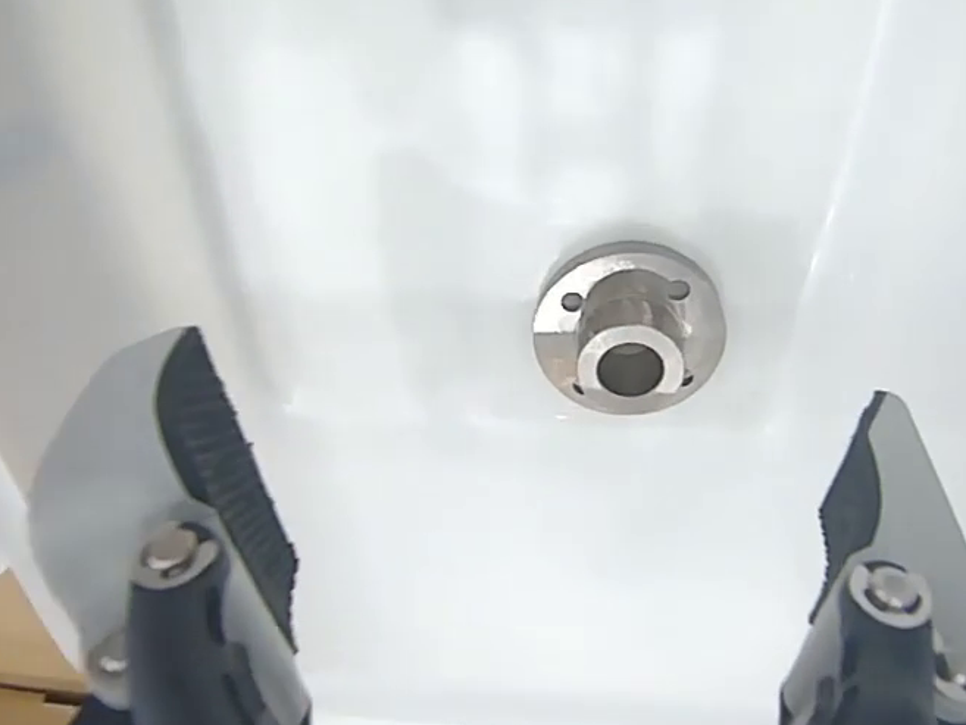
### Teleop here, how wide is the round silver bored-hub flange @ column 628, row 321 so I can set the jaws?
5.4 centimeters

### Distance of the round silver bored-hub flange @ column 628, row 321 from the lens?
18.8 centimeters

